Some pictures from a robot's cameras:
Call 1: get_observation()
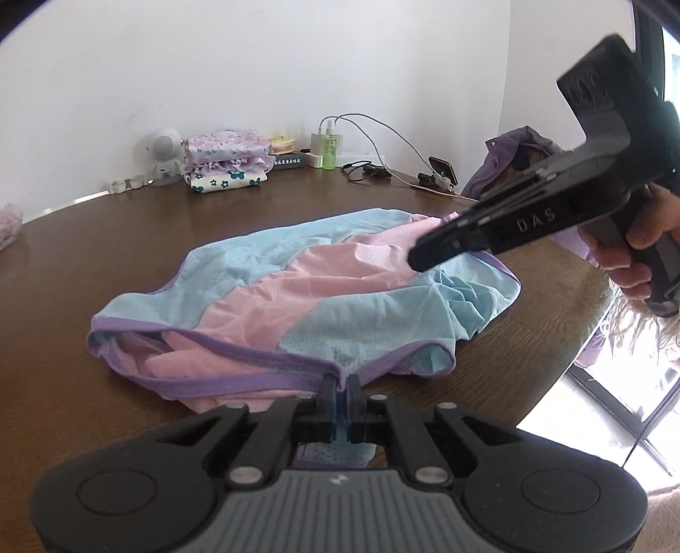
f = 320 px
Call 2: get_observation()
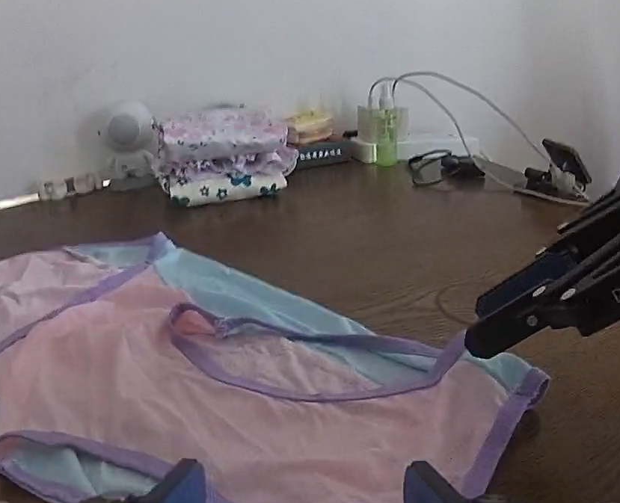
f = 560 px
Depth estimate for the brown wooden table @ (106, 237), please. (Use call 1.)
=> Approximately 13.9 inches.
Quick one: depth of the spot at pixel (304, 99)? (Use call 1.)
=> Approximately 27.9 inches.
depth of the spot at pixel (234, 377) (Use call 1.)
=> Approximately 6.3 inches.
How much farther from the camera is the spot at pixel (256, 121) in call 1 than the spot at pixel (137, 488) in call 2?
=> 17.5 inches.
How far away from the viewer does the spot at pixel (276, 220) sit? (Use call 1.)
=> Approximately 16.2 inches.
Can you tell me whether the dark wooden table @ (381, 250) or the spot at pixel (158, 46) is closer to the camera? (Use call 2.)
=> The dark wooden table @ (381, 250).
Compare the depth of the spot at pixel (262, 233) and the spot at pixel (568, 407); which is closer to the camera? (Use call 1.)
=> The spot at pixel (262, 233).
